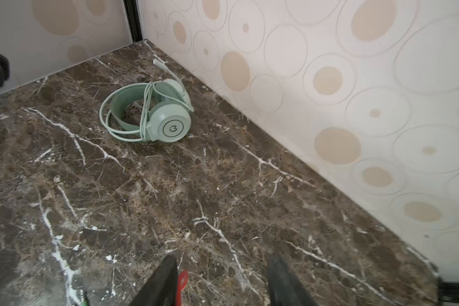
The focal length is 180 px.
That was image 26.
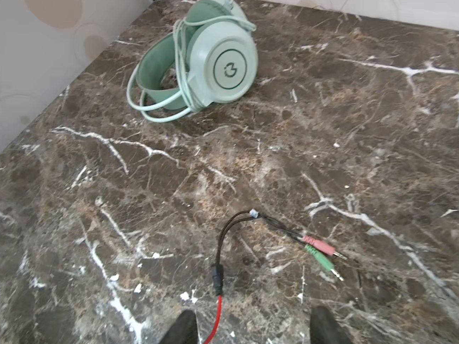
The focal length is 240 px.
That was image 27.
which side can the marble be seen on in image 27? Right.
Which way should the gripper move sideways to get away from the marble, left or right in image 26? Right.
